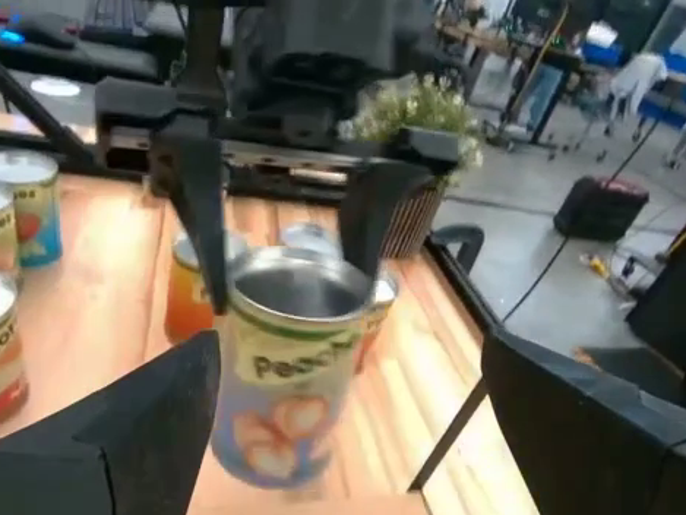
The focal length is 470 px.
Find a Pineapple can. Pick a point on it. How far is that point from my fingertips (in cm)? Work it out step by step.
Where the fingertips would meet: pixel (360, 346), depth ≈ 10.9 cm
Pineapple can: pixel (19, 168), depth ≈ 45.0 cm
Ahead = object depth - fingertip depth = 45.0 - 10.9 = 34.1 cm
Right of the fingertips ≈ -29.3 cm
Down from the fingertips ≈ -11.2 cm
Straight-line distance = √(ahead² + right² + down²) = √(34.1² + (-29.3)² + (-11.2)²) = 46.3 cm
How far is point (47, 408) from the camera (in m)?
0.36
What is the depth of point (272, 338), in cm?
19.6
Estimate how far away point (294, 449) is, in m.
0.22
